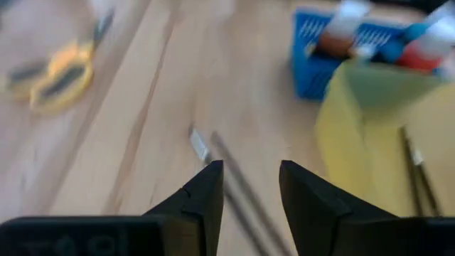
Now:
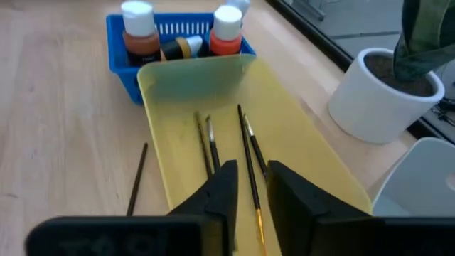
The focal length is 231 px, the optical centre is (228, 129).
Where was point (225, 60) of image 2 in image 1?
[415, 78]
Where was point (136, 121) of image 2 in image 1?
[297, 114]
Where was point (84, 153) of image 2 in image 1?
[253, 129]
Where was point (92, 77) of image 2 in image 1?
[259, 63]
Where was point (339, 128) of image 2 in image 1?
out of view
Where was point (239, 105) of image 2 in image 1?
[404, 127]
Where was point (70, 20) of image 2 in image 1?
[240, 10]
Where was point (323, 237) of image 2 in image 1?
on the gripper
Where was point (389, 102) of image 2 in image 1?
out of view
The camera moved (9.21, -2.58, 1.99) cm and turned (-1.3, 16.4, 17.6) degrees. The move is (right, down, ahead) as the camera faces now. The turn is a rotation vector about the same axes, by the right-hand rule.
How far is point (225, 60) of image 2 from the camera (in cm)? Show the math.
Same point in image 1: (415, 78)
Lens distortion: small
Corrected for the turn = (415, 78) rotated by (1.3, -16.4, -17.6) degrees = (306, 43)
Shift in x = 306 − 225 = 81 px
Pixels from centre = 306 − 228 = 78 px
Depth = (focal length × move right − pixels from centre × move ahead) / shift = (231 × 9.21 − 78 × 1.99) / 81 = (2127.51 − 155.22) / 81 = 1972.29 / 81 = 24.3 cm
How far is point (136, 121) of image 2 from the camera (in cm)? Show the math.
Same point in image 1: (297, 114)
Lens distortion: small
Corrected for the turn = (297, 114) rotated by (1.3, -16.4, -17.6) degrees = (222, 100)
Shift in x = 222 − 136 = 86 px
Pixels from centre = 222 − 228 = -6 px
Depth = (focal length × move right − pixels from centre × move ahead) / shift = (231 × 9.21 − (-6) × 1.99) / 86 = (2127.51 − (-11.94)) / 86 = 2139.45 / 86 = 24.9 cm
